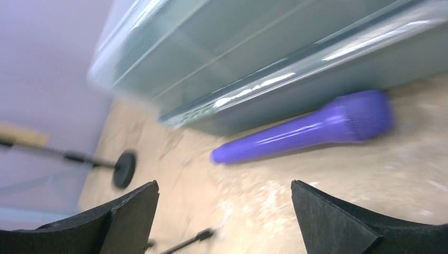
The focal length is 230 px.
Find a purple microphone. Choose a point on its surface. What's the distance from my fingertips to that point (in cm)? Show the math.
Where the fingertips would meet: at (224, 186), depth ≈ 14.6 cm
Purple microphone: at (355, 117), depth ≈ 20.5 cm
Forward = object depth − fingertip depth = 20.5 − 14.6 = 5.9 cm
Right of the fingertips ≈ 11.7 cm
Down from the fingertips ≈ -4.7 cm
Straight-line distance = √(forward² + right² + down²) = √(5.9² + 11.7² + (-4.7)²) = 13.9 cm
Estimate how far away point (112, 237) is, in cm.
8.4
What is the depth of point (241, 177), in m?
0.335
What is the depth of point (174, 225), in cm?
40.3
